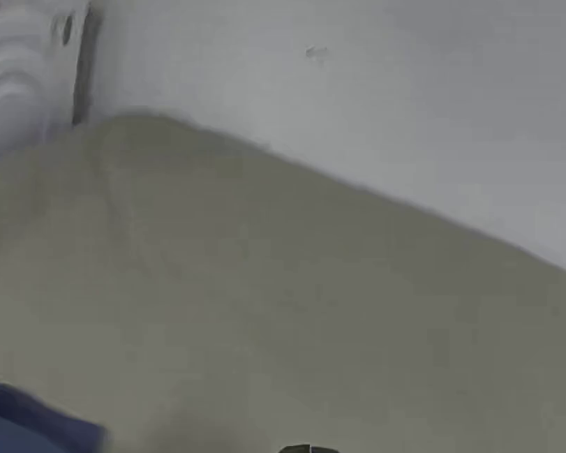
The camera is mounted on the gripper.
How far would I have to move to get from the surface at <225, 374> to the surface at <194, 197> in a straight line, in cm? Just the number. 36.5
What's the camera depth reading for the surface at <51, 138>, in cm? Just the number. 71.9
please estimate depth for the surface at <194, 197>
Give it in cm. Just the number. 64.1
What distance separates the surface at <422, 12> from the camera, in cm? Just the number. 81.8
